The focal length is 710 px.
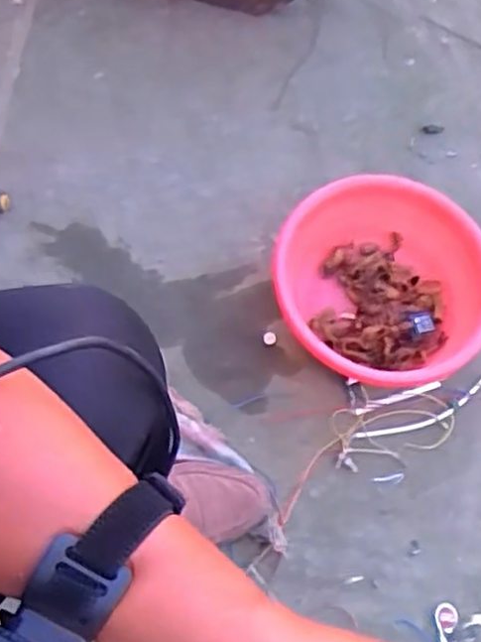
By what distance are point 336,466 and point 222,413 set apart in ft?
0.504

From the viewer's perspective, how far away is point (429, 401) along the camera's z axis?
0.874 meters

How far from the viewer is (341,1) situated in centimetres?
109.7

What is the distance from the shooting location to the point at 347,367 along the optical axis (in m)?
0.819

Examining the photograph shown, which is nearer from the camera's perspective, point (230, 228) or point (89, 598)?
point (89, 598)

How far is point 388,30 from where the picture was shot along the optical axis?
3.540ft

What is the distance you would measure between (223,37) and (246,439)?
1.920ft

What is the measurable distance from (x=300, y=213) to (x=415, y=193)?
152 mm

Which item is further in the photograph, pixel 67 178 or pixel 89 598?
pixel 67 178

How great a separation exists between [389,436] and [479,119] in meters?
0.468

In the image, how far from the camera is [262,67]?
1.060 meters

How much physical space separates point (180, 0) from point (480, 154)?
48.7 cm

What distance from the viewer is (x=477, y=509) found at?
32.39 inches

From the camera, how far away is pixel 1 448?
29.9cm

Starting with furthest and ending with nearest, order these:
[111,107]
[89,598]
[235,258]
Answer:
[111,107]
[235,258]
[89,598]

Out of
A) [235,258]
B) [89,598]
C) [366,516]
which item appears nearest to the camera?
[89,598]

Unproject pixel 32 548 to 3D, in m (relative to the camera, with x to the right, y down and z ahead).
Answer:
(-0.087, 0.095, 0.293)

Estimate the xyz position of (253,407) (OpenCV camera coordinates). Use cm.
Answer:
(1.6, 10.8, 87.4)

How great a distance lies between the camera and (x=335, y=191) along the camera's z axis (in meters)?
0.883

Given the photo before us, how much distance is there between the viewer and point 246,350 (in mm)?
911

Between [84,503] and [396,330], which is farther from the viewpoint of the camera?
[396,330]

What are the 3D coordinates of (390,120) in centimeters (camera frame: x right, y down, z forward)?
(20.9, -27.1, 103.0)

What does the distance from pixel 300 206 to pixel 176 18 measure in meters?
0.423
